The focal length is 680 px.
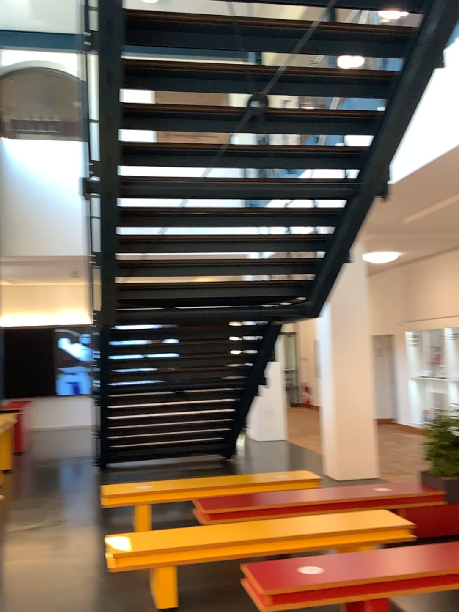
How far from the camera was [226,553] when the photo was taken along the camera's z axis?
15.6 ft

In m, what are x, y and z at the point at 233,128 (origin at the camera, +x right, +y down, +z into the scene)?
(0.03, -1.29, 4.91)

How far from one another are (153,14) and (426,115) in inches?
81.1

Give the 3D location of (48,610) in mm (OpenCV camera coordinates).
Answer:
(-1238, 2088, 4624)

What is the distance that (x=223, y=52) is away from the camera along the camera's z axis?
4392mm

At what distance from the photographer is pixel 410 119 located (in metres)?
4.81

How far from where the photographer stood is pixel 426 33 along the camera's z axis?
4.32 metres

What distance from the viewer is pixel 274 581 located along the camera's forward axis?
3985 mm

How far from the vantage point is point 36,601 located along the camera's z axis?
189 inches

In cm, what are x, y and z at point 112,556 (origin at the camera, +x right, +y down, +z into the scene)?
(-82, 175, 472)

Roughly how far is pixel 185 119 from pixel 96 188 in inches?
32.3

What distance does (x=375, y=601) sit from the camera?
12.9ft

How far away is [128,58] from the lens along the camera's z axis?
4.33 m

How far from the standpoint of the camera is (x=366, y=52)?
452 centimetres
